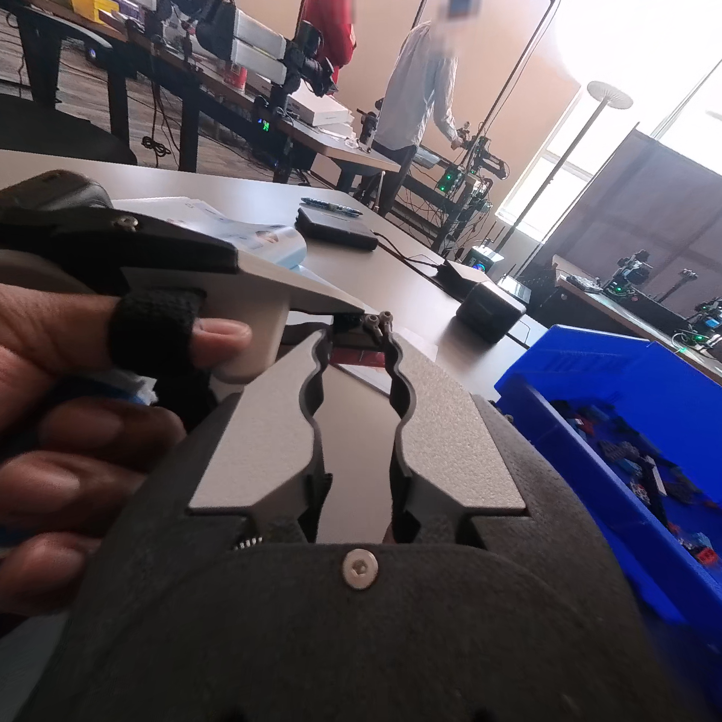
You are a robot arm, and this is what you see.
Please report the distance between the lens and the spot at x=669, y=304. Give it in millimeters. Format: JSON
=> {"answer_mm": 2886}
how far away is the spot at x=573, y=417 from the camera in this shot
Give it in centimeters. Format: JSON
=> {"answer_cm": 36.8}
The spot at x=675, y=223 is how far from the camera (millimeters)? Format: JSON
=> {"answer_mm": 2642}
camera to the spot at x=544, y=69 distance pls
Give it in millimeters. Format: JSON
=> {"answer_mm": 2804}
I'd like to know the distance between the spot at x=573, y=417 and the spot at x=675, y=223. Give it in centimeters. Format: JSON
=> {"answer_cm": 359.8}
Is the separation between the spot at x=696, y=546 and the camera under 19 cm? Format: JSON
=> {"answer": false}
